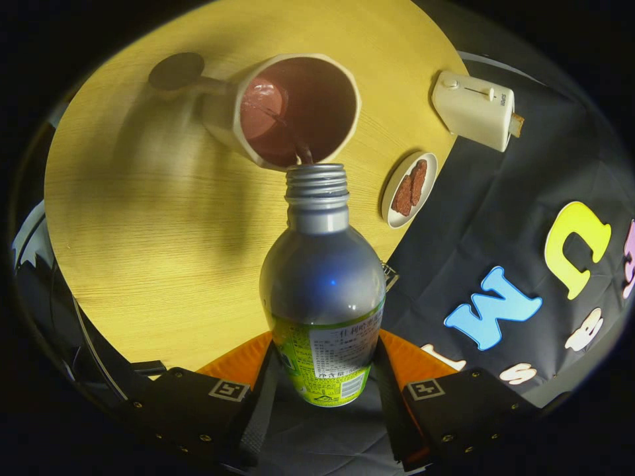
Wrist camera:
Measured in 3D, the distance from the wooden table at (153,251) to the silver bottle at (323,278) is 21.5cm.
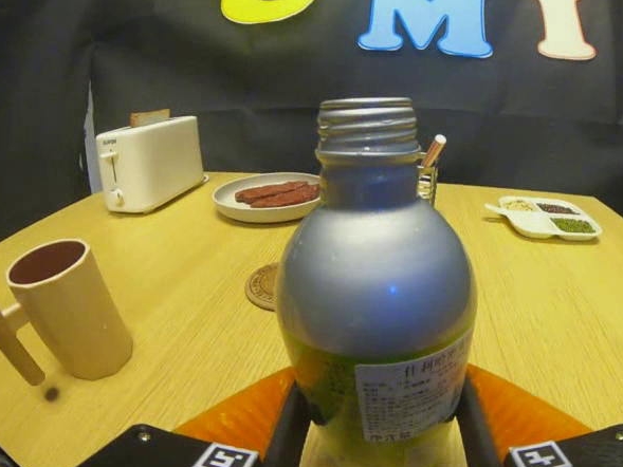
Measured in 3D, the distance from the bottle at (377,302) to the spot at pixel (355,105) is 5.6cm.
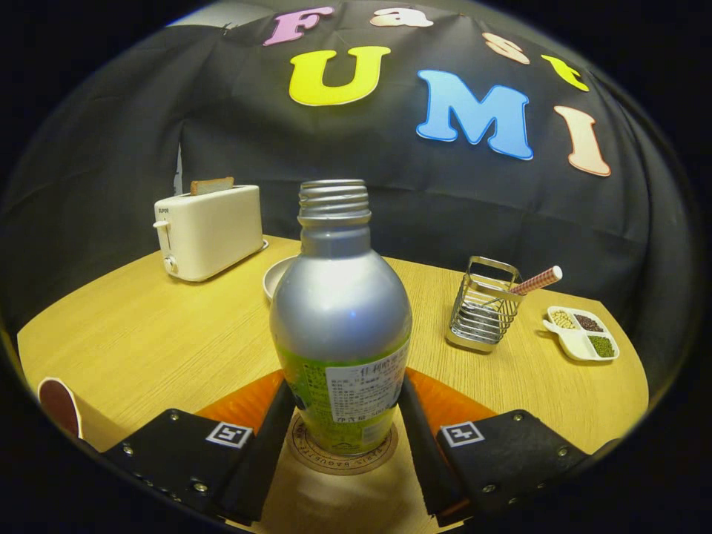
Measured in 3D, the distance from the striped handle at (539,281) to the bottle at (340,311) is 21.2cm.
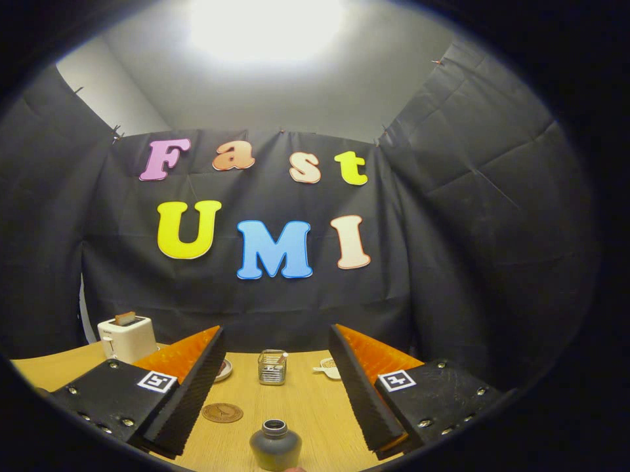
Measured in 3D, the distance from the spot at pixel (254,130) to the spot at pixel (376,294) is 119.3cm.
